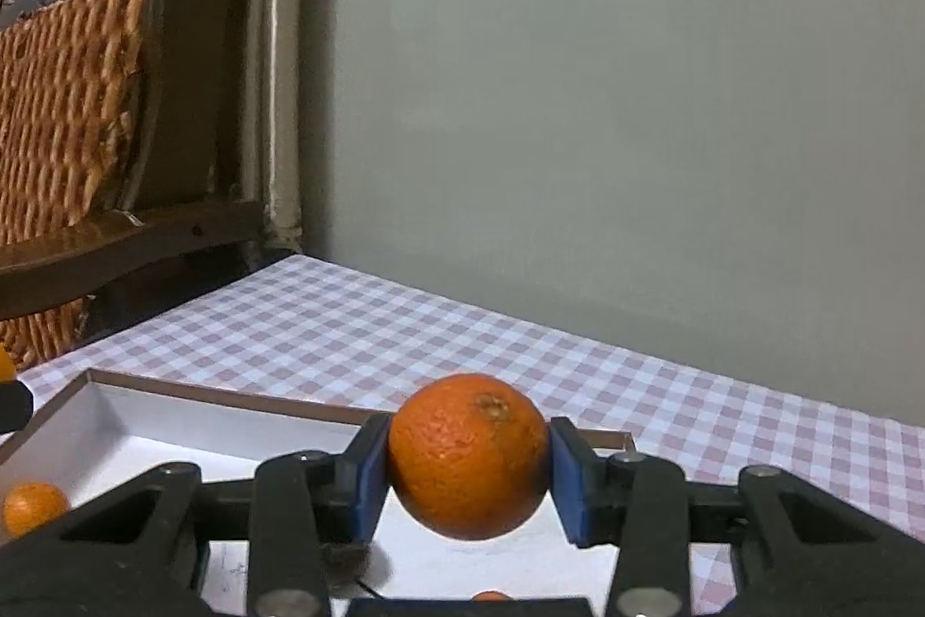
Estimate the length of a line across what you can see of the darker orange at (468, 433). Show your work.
Physical size ≈ 3.7 cm
Edges: (468, 373), (468, 540)
Apparent size = 540 - 373 = 167 px
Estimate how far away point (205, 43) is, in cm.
59.5
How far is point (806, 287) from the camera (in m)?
0.448
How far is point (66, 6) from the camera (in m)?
0.665
